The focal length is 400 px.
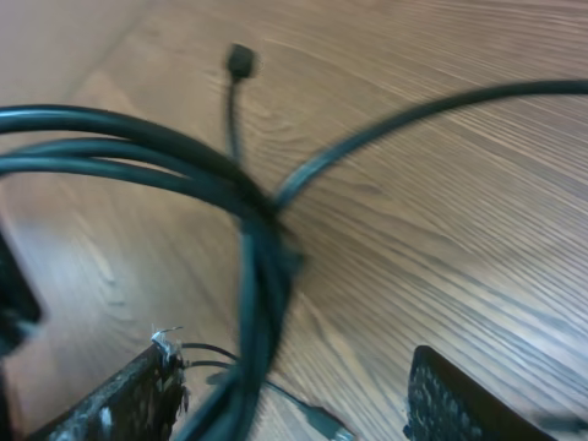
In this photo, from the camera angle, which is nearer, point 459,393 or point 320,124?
point 459,393

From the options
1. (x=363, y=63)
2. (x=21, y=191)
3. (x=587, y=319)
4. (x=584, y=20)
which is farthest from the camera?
(x=21, y=191)

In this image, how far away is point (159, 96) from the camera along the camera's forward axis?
2.039 feet

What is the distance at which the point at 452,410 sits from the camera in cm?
7.0

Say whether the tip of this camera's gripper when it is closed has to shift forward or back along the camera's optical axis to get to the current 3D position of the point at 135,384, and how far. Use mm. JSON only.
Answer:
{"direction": "back", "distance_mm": 23}

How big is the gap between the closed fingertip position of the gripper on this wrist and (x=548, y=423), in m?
0.241

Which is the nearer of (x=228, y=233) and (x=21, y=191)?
(x=228, y=233)

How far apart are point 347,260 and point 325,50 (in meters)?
0.277

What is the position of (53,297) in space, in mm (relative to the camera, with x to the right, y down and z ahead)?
(-327, 104, 542)

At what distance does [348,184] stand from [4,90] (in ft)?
2.279

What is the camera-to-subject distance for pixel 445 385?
0.239ft

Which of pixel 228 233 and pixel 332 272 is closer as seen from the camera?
pixel 332 272

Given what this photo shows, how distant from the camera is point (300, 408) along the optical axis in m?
0.325

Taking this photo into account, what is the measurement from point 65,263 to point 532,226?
0.569 meters

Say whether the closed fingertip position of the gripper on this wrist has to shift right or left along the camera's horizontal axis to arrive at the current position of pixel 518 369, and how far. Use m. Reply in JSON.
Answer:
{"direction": "right", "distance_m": 0.152}

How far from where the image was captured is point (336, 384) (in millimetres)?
320

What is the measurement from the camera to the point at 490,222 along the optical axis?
314 mm

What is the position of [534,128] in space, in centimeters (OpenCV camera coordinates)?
(20.2, -7.8, 32.8)

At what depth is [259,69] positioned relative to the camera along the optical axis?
1.748 feet

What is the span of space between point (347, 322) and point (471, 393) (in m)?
0.274

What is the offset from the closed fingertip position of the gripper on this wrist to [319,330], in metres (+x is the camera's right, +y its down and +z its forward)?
(0.021, 0.061, 0.250)

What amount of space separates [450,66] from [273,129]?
202 mm

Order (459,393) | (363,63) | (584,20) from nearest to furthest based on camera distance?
(459,393) → (584,20) → (363,63)

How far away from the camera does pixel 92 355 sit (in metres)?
0.463

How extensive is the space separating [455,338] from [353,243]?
0.385 ft

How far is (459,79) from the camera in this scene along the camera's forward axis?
381 mm

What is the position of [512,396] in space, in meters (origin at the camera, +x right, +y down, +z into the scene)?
(0.147, 0.118, 0.263)
